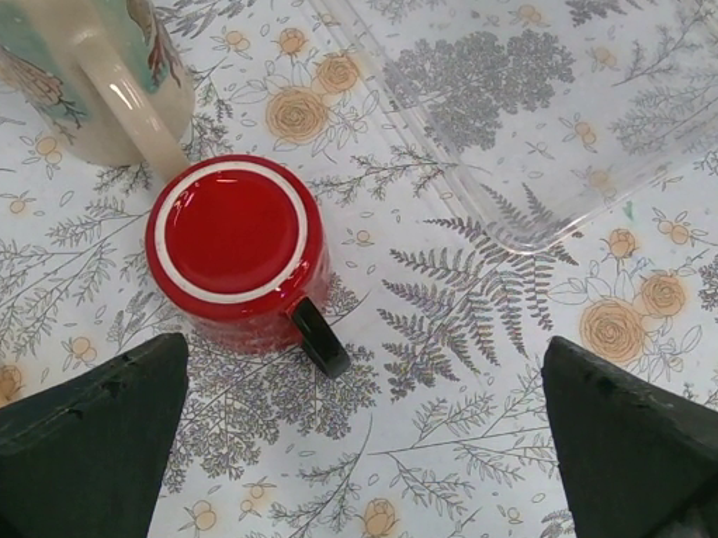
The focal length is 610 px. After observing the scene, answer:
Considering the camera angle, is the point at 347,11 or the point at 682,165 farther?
the point at 347,11

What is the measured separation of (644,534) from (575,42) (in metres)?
0.39

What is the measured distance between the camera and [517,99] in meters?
0.40

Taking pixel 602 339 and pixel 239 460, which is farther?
pixel 602 339

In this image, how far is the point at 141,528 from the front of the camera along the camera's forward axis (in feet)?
0.40

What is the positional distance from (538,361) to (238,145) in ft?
0.74

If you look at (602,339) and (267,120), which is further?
(267,120)

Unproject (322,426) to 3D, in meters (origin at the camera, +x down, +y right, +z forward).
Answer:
(0.088, -0.020, 0.337)

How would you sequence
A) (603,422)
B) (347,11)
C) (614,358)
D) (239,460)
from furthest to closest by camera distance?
(347,11) → (614,358) → (239,460) → (603,422)

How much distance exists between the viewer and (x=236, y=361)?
1.134 feet

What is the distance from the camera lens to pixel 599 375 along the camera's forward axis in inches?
4.44

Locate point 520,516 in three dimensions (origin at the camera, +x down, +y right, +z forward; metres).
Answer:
(0.135, 0.088, 0.326)

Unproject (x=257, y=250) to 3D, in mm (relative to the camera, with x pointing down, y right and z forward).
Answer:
(-8, -46, 275)

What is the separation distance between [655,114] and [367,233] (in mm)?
212

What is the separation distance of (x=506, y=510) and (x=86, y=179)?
31.5 centimetres

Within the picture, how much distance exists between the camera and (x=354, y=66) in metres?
0.40

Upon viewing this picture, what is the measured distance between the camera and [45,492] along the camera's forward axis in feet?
0.28

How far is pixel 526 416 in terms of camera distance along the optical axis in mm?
342

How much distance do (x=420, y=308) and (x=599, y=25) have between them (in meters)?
0.24

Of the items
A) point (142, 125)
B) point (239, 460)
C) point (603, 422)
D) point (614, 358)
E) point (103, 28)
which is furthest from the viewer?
point (614, 358)

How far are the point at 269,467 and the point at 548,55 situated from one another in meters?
0.32

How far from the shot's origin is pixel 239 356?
34.6 cm

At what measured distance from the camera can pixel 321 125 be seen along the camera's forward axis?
0.39 metres
